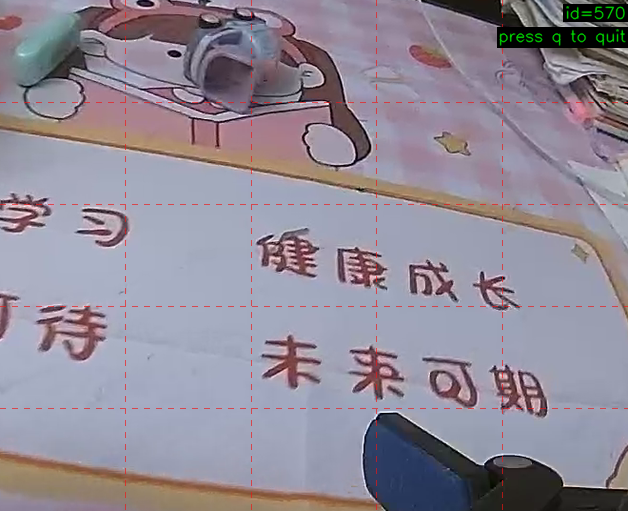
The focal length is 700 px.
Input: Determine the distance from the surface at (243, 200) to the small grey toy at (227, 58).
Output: 9.8 cm.
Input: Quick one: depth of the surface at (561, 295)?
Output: 37.5 cm.
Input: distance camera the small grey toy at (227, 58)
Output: 39.6 cm.
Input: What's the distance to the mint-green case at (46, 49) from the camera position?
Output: 37.2 cm.
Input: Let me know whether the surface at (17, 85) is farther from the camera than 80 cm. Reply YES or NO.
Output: NO.
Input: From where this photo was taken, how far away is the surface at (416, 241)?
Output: 37.0 cm.
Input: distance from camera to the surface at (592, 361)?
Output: 34.3 cm.
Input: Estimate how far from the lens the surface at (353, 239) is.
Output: 35.4 cm.
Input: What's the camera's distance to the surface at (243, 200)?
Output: 35.1 cm.
